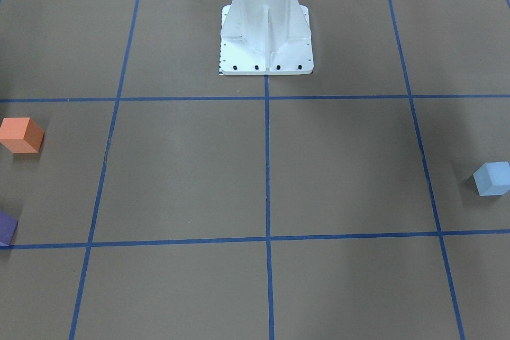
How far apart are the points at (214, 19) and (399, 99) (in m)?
0.60
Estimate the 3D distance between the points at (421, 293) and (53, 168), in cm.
90.5
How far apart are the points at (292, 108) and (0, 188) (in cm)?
72.6
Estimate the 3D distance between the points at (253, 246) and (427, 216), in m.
0.42
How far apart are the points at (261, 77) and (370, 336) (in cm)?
71.8
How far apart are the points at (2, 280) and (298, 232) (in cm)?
63.8
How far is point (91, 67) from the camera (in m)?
1.01
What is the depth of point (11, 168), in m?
0.88
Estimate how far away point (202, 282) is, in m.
0.79
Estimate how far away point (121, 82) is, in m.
0.99
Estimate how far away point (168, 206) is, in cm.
85.3
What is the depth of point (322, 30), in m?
1.11
